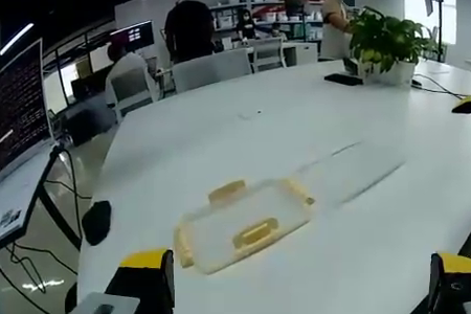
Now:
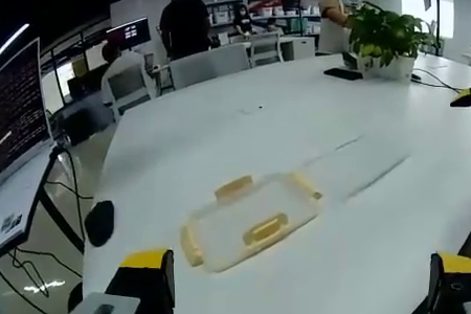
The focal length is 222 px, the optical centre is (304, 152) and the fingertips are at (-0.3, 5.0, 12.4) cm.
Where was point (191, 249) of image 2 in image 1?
[182, 251]
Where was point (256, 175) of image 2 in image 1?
[250, 180]
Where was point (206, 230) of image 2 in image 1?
[199, 232]
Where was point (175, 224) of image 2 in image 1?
[169, 225]
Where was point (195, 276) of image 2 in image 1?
[191, 277]
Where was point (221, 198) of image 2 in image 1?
[214, 201]
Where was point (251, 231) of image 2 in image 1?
[241, 235]
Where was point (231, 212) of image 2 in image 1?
[224, 216]
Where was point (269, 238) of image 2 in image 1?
[260, 241]
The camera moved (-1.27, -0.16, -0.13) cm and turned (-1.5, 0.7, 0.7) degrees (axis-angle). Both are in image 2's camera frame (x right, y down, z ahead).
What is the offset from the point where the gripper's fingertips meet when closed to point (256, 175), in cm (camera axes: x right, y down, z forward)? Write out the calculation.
In image 1: (250, 180)
Lens distortion: small
Corrected for the turn = (250, 180) rotated by (1.5, -0.7, -0.7) degrees = (248, 175)
Disparity in x = 248 - 256 = -8 px, too small to triangulate
Estimated depth ≈ 36.9 cm
Right of the camera = (x - centre x) · depth / focal length = (256 - 304) · 36.9 / 222 = -8.0 cm
Down from the camera = (y - centre y) · depth / focal length = (175 - 152) · 36.9 / 222 = 3.8 cm
From the fingertips = (right, down, depth) - fingertips = (-8.0, 3.8, 36.9) - (-0.3, 5.0, 12.4) = (-7.7, -1.2, 24.5) cm
Would the fingertips close on that exact spot? no
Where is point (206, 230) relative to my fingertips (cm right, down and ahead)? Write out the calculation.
In image 1: (199, 232)
Lens distortion: too large to triangulate
Estimated depth ≈ 27.1 cm
Right of the camera ≈ -13.6 cm
Down from the camera ≈ 10.8 cm
From the fingertips = (right, down, depth) - fingertips = (-13.6, 10.8, 27.1) - (-0.3, 5.0, 12.4) = (-13.3, 5.8, 14.7) cm
Would the fingertips close on that exact spot? no
